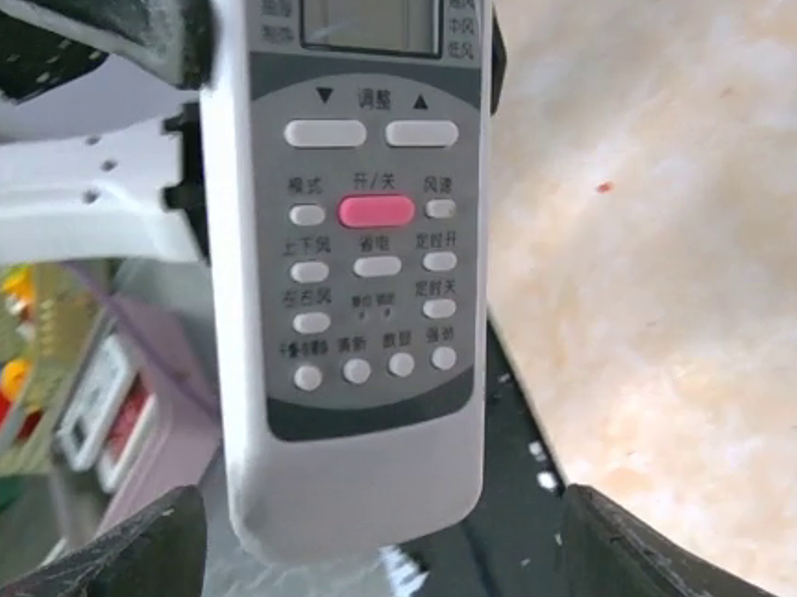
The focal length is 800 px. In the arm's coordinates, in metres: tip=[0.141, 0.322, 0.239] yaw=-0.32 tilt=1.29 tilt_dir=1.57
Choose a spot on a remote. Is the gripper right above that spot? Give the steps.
Remote: pixel (361, 220)
Going straight down, the gripper lands at: (460, 512)
Offset right in the image ≈ 0.013 m, ignoring height (the point only appears left of the landing spot because of the viewpoint)
Offset up in the image ≈ 0.046 m
Image right, in the arm's axes = (cos(yaw), sin(yaw)) = (cos(-0.32), sin(-0.32)) = (0.949, -0.315)
Image up, in the arm's axes = (-sin(yaw), cos(yaw)) = (0.315, 0.949)
Move = offset right · image right + offset up · image up = 0.013 · (0.949, -0.315) + 0.046 · (0.315, 0.949) = (0.027, 0.040) m
Goal = tip + move = (0.141, 0.322) + (0.027, 0.040) = (0.168, 0.362) m
Distance to move = √(0.027² + 0.040²) = 0.048 m
Lined up (within 0.02 m)? 0.048 ≥ 0.02, so no
